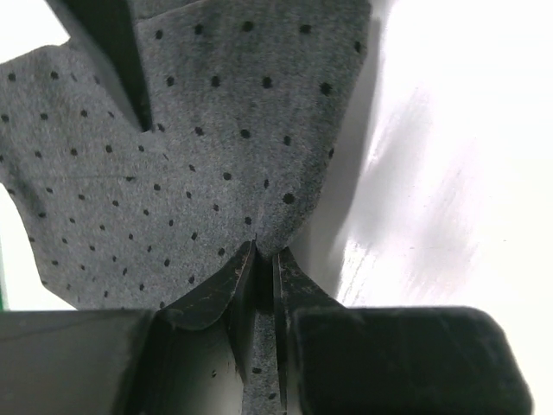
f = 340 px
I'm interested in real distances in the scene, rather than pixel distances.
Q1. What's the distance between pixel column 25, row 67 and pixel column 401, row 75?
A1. About 21.8cm

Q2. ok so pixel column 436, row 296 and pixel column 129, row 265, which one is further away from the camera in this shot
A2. Pixel column 129, row 265

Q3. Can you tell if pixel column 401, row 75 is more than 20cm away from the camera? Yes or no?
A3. No

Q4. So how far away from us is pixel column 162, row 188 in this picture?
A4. About 18.7cm

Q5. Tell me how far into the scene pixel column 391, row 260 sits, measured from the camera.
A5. About 16.2cm

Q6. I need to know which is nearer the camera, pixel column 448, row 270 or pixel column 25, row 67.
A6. Pixel column 448, row 270

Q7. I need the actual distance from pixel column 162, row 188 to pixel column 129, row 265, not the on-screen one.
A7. About 6.6cm

